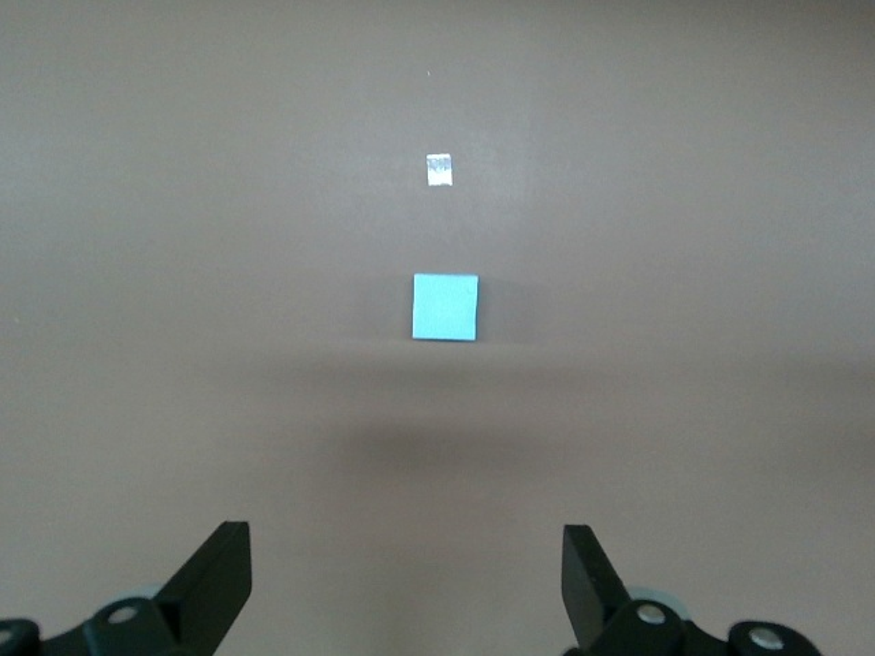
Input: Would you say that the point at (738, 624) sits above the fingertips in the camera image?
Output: No.
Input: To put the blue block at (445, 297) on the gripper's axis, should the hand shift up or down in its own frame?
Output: Move up.
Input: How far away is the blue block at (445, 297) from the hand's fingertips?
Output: Around 35.2 centimeters to the blue block at (445, 297).
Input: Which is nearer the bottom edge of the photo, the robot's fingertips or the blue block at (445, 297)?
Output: The robot's fingertips are closer to the bottom edge than the blue block at (445, 297).
